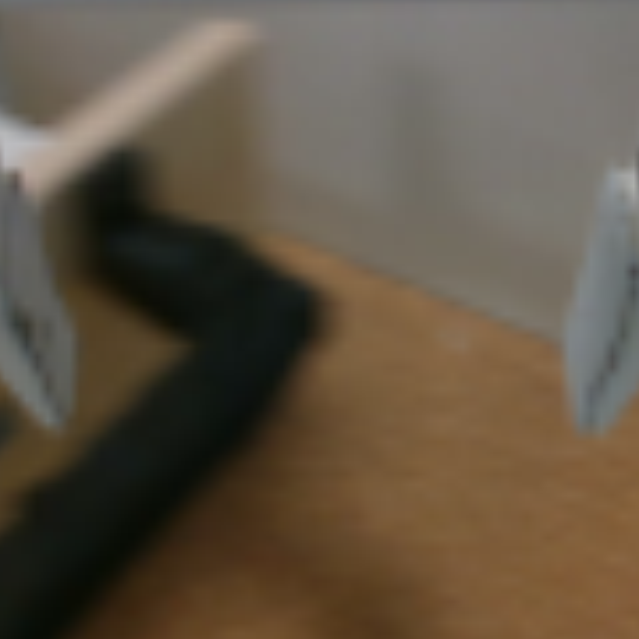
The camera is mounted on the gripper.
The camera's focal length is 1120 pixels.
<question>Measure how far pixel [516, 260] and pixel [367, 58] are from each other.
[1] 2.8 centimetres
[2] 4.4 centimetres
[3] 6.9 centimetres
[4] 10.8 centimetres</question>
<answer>4</answer>
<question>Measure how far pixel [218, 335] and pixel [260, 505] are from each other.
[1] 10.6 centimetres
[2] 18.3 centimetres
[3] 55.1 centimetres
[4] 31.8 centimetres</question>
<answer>2</answer>
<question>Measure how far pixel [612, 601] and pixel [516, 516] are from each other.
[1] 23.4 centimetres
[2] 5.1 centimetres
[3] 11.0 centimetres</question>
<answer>2</answer>
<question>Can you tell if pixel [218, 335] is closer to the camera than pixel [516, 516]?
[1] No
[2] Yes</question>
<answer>2</answer>
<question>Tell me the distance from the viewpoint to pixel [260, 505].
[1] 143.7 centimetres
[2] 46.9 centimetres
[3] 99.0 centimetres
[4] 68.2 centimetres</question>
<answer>2</answer>
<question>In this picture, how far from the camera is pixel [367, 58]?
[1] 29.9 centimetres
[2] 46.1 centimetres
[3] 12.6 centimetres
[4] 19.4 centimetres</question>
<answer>2</answer>
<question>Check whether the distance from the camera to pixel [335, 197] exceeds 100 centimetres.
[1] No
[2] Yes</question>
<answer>1</answer>
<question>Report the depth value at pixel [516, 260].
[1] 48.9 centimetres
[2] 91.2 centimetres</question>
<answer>1</answer>
